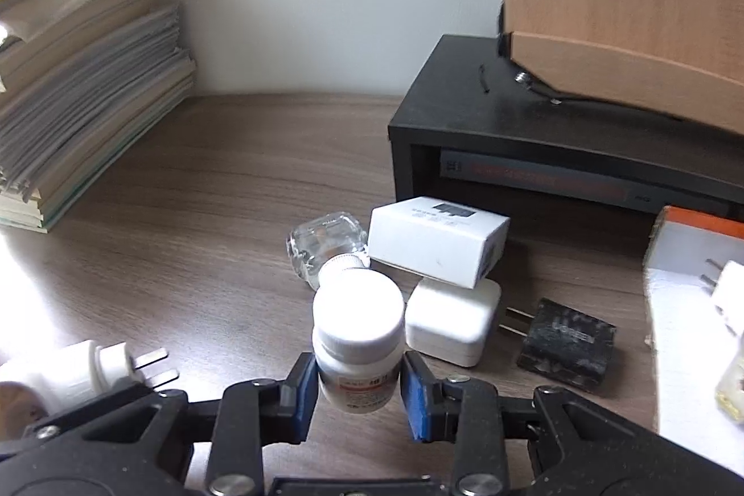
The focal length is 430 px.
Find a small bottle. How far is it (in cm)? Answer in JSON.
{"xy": [358, 307], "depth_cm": 11.9}
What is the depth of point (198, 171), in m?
0.375
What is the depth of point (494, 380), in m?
0.197
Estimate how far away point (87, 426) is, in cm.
6.7
